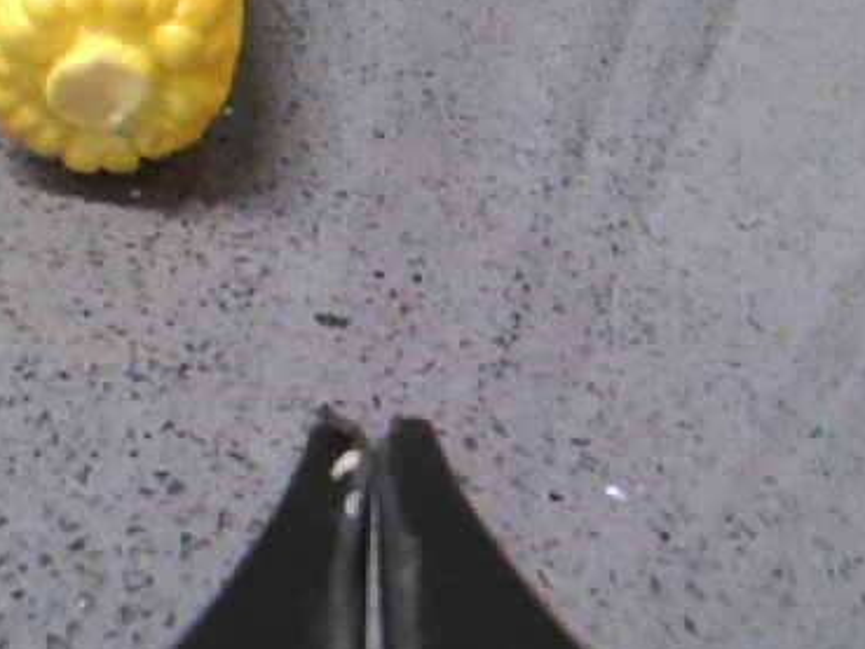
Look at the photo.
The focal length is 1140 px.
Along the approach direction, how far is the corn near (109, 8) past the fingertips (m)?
0.100
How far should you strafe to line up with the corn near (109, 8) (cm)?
4.5 to the left
